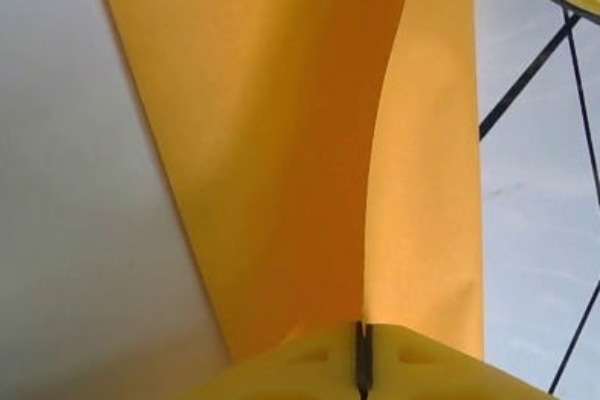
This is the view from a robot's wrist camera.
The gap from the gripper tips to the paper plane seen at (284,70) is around 1.8 inches.
